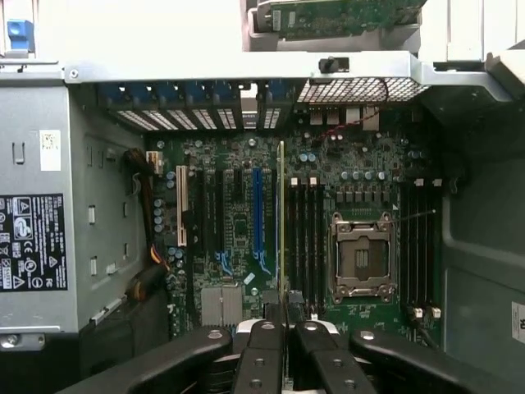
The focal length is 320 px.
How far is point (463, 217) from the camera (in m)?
0.334
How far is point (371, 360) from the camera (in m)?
0.095
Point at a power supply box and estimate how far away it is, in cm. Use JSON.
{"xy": [99, 246], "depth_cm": 25.0}
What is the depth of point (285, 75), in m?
0.207
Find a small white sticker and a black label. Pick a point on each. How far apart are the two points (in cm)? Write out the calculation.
Small white sticker: at (50, 150), depth ≈ 21.0 cm
Black label: at (32, 243), depth ≈ 21.1 cm
Offset across the image ≈ 6.2 cm
Depth offset = 21.1 - 21.0 = 0.1 cm
Straight-line distance = sqrt(offset across the image^2 + depth offset^2) = sqrt(6.2^2 + 0.1^2) = 6.2 cm
